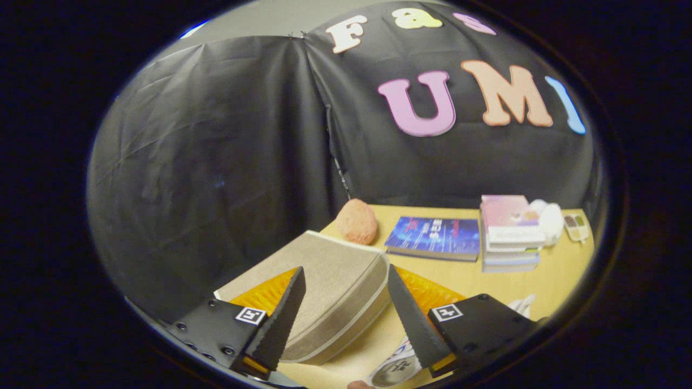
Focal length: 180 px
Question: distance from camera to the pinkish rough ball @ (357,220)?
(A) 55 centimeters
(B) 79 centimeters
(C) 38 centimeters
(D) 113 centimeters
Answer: (A)

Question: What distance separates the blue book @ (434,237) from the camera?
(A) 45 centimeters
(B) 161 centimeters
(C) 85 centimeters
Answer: (A)

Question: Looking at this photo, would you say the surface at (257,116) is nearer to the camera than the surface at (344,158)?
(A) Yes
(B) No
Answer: (A)

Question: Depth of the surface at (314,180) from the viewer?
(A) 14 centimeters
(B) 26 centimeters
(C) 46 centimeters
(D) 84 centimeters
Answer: (D)

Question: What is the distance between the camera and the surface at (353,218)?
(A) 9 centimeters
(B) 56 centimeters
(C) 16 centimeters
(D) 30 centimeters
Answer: (B)

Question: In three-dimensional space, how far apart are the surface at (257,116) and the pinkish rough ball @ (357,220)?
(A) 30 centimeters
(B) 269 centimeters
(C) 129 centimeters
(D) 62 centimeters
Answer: (D)

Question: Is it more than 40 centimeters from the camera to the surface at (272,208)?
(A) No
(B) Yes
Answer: (B)

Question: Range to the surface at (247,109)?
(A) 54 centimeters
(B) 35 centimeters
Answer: (A)

